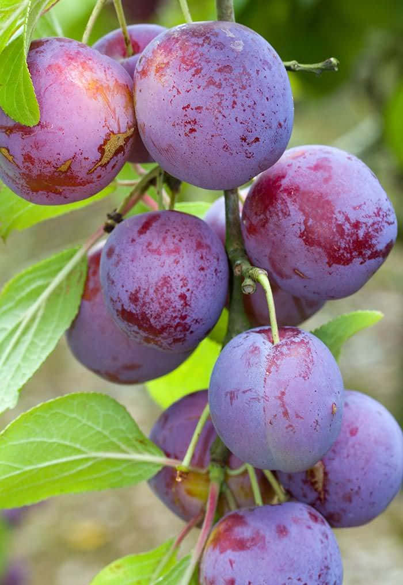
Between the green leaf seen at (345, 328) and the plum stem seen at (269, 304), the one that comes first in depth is the plum stem.
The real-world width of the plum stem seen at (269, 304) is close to 0.2 cm.
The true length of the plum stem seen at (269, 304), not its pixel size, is 2.1 cm.
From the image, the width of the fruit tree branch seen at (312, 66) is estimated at 0.3 cm.
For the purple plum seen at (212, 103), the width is 4.3 cm.
